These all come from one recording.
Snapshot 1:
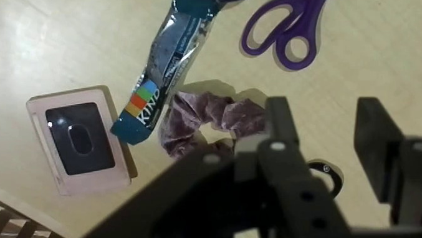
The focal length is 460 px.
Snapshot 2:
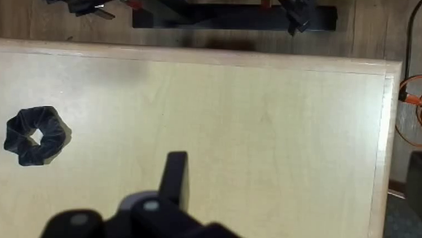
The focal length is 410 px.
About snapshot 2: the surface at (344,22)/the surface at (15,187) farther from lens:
The surface at (344,22).
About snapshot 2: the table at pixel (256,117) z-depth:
64 centimeters.
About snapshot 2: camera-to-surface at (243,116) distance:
64 centimeters.
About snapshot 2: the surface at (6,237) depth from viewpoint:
73 centimeters.
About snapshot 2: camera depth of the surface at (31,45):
69 centimeters.
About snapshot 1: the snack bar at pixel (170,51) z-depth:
42 centimeters.
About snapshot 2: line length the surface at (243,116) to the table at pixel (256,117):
2 centimeters.
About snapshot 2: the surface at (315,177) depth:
63 centimeters.
